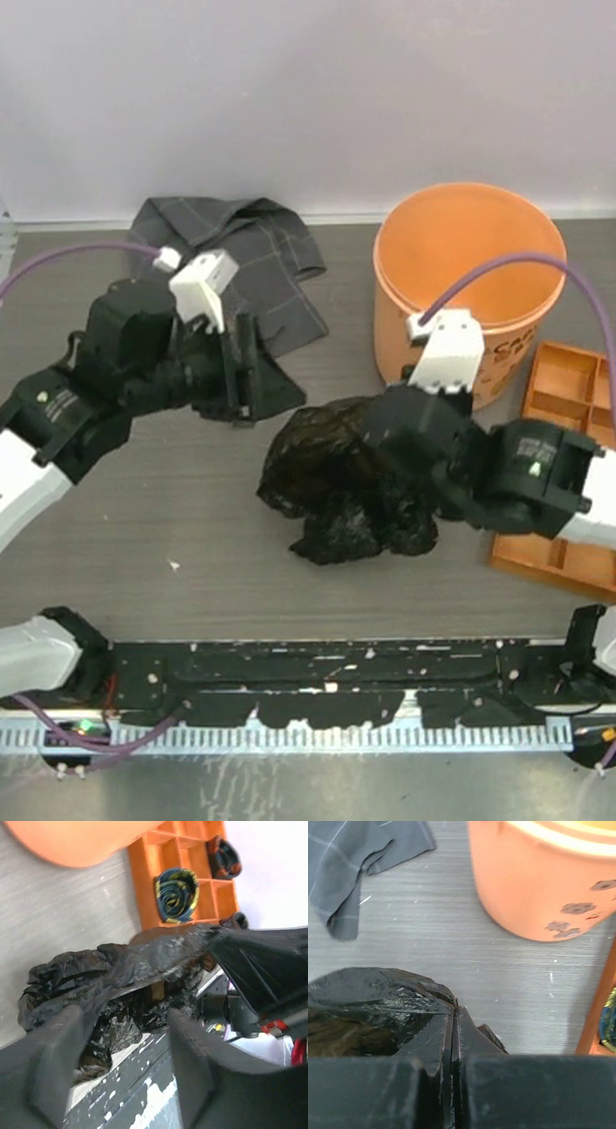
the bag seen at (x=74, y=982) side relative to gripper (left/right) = left
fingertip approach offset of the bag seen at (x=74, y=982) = 0.053 meters
